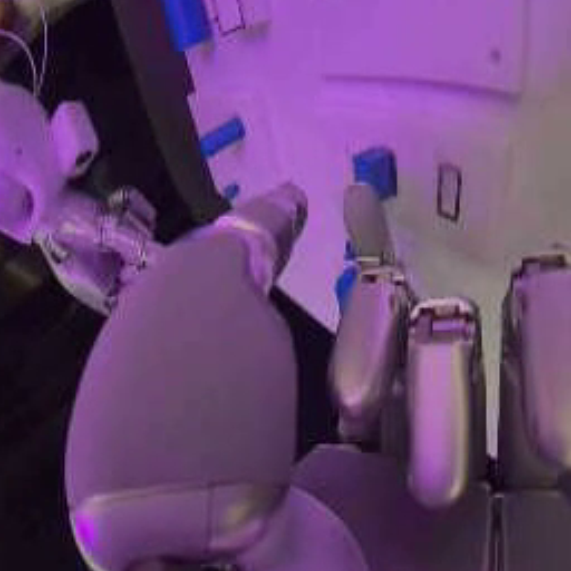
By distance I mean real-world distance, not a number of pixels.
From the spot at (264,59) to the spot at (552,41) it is 0.176 m.
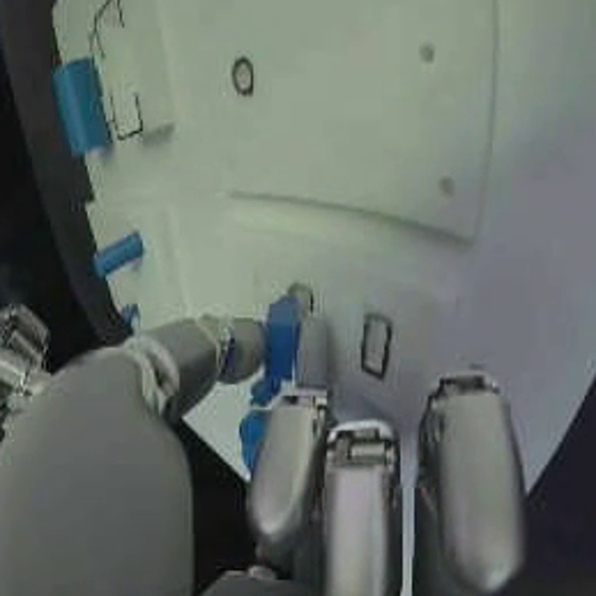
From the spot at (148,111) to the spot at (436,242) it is 0.147 m.
